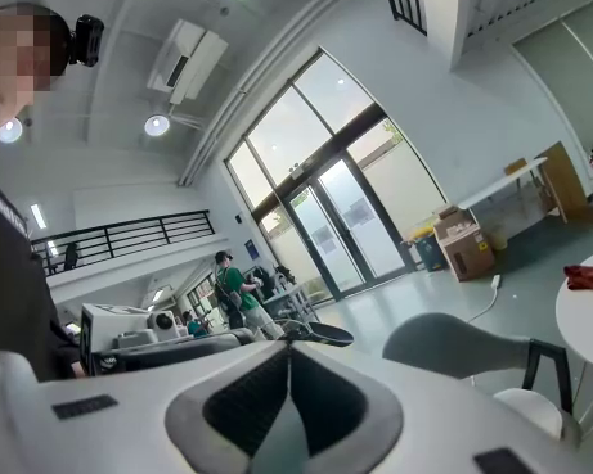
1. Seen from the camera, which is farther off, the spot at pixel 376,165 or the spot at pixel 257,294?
As for the spot at pixel 376,165 and the spot at pixel 257,294, the farther away is the spot at pixel 257,294.
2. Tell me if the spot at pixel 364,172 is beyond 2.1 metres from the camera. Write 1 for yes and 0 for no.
1
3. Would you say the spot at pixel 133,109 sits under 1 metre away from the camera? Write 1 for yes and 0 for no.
0
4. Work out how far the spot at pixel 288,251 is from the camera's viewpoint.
From the lens, the spot at pixel 288,251 is about 4.04 metres away.
